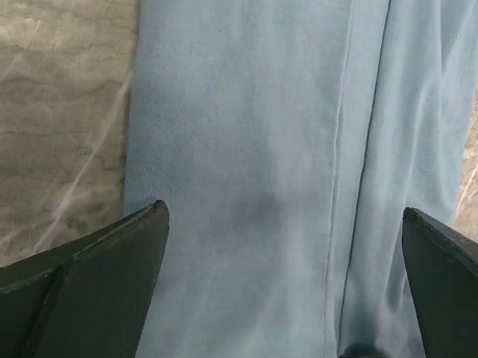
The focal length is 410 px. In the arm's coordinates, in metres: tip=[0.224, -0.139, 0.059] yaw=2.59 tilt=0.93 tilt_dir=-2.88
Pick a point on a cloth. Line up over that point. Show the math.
Cloth: pixel (308, 54)
Where the gripper would land: (215, 184)
Offset right in the image ≈ 0.051 m
Offset up in the image ≈ 0.057 m
Image right, in the arm's axes = (cos(yaw), sin(yaw)) = (cos(2.59), sin(2.59)) = (-0.852, 0.524)
Image up, in the arm's axes = (-sin(yaw), cos(yaw)) = (-0.524, -0.852)
Move = offset right * image right + offset up * image up = 0.051 * (-0.852, 0.524) + 0.057 * (-0.524, -0.852) = (-0.073, -0.022) m
Goal = tip + move = (0.224, -0.139) + (-0.073, -0.022) = (0.151, -0.161) m
Distance to move = sqrt((-0.073)^2 + (-0.022)^2) = 0.076 m
Lined up already (within 0.02 m)? 0.076 >= 0.02, so no
